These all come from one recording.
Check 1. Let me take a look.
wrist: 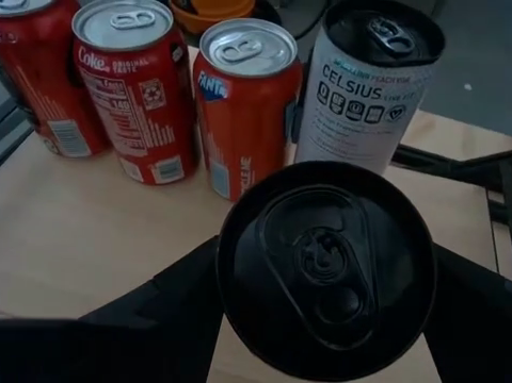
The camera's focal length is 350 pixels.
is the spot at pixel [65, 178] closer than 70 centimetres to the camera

yes

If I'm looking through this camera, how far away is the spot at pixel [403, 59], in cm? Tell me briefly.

It's 14.0 centimetres away.

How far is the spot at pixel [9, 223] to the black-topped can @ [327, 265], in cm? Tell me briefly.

Estimated: 26.9 centimetres.

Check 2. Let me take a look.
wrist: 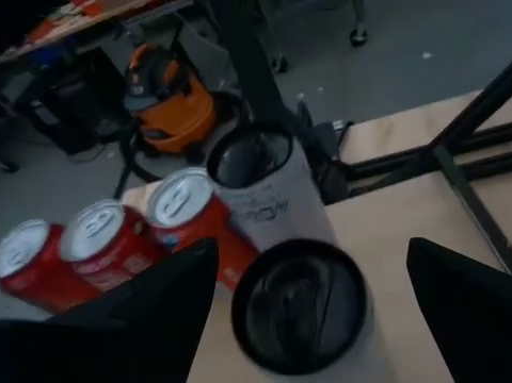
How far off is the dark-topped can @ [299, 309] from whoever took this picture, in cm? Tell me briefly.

13.6 centimetres or so.

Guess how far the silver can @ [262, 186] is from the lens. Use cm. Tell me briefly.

18.5 centimetres from the camera.

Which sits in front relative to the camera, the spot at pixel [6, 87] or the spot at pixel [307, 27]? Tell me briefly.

That would be the spot at pixel [307, 27].

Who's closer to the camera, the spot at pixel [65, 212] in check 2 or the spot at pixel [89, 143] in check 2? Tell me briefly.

the spot at pixel [65, 212] in check 2

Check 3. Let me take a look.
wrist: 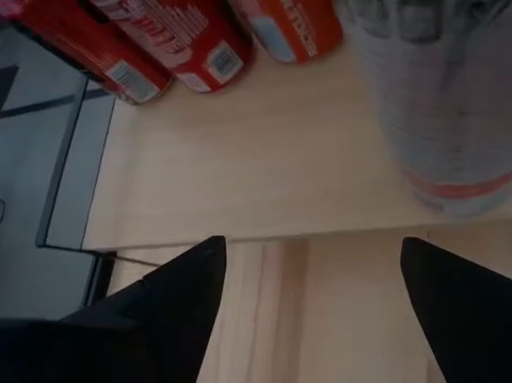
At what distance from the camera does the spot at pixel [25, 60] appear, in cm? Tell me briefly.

About 292.6 centimetres from the camera.

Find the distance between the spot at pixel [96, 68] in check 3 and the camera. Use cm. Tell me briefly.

I'd say 25.8 centimetres.

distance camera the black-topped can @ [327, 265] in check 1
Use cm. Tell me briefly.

Estimated at 8.4 centimetres.

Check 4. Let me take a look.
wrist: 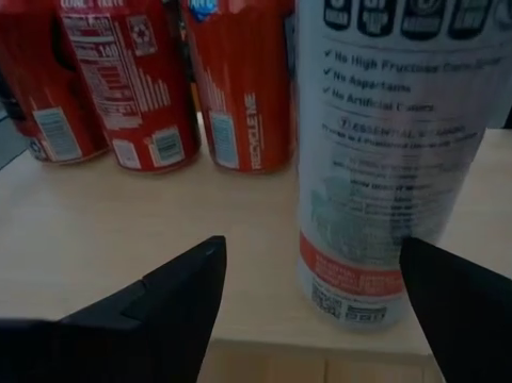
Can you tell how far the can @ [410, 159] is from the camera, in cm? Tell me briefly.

Maybe 8.7 centimetres.

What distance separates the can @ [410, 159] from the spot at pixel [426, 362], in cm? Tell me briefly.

Looks like 10.2 centimetres.

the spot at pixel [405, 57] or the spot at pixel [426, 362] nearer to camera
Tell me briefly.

The closer one is the spot at pixel [405, 57].

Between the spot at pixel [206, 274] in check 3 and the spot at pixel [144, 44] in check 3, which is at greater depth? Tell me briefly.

Looks like the spot at pixel [144, 44] in check 3.

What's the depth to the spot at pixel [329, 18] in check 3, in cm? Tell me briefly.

Approximately 20.3 centimetres.

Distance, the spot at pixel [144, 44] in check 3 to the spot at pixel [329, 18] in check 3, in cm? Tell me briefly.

About 11.4 centimetres.

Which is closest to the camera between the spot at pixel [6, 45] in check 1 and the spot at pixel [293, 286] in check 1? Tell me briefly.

the spot at pixel [293, 286] in check 1

